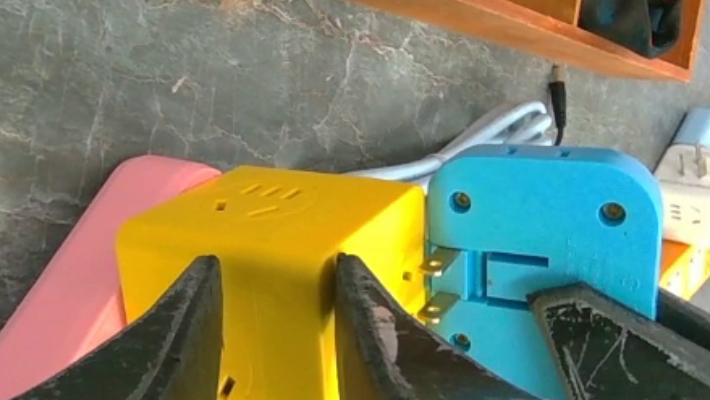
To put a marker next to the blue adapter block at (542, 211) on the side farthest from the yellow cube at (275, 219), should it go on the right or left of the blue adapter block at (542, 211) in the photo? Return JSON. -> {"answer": "right"}
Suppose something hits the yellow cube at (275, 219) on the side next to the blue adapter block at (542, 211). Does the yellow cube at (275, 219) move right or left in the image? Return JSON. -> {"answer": "left"}
